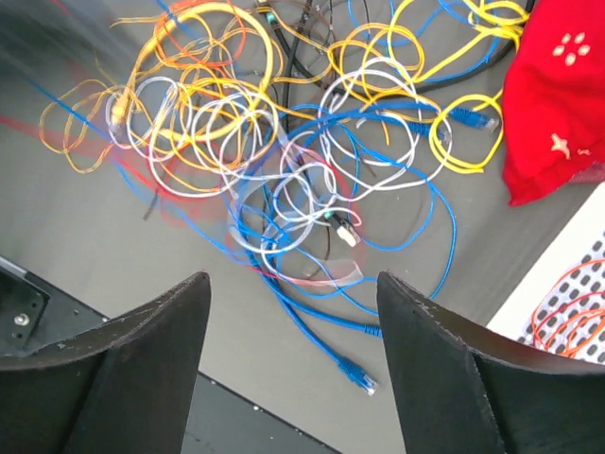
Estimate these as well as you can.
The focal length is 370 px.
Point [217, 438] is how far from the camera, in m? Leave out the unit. 0.387
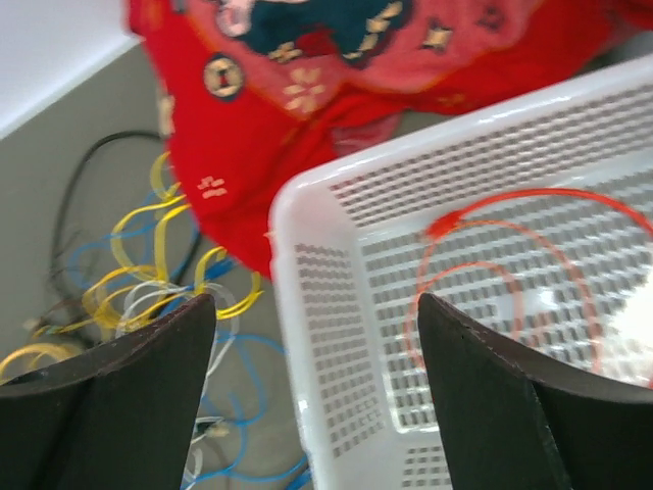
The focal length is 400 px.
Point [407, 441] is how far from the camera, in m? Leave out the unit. 0.344
